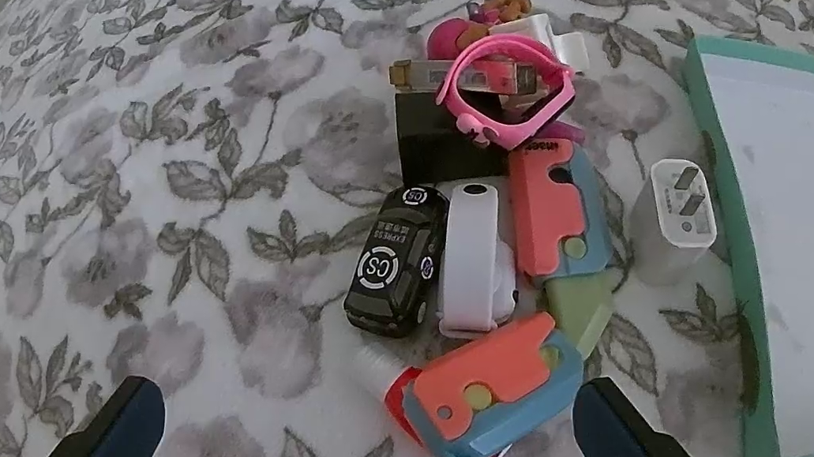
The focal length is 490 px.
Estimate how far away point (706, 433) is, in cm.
15.8
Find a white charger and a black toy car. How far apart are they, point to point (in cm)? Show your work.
White charger: at (673, 215), depth ≈ 16.6 cm
Black toy car: at (396, 267), depth ≈ 19.5 cm
Gap in the image plane ≈ 11.2 cm
Depth gap = 19.5 - 16.6 = 2.9 cm
Total distance = sqrt(gap in the image plane^2 + depth gap^2) = sqrt(11.2^2 + 2.9^2) = 11.6 cm
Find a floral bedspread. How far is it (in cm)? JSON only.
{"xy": [151, 175], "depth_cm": 28.6}
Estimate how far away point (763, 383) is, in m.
0.143
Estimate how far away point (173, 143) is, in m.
0.294
